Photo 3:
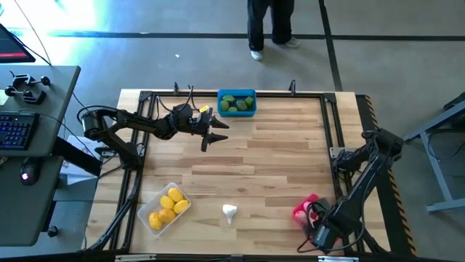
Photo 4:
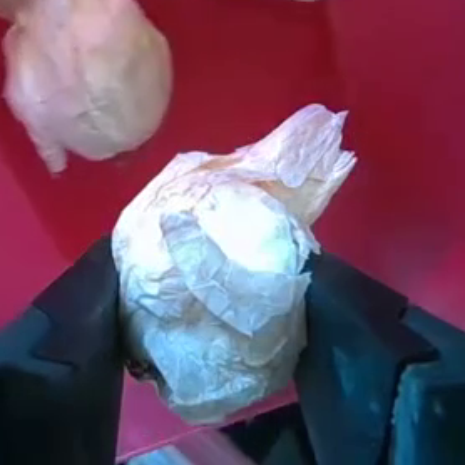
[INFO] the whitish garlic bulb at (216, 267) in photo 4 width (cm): 3.4
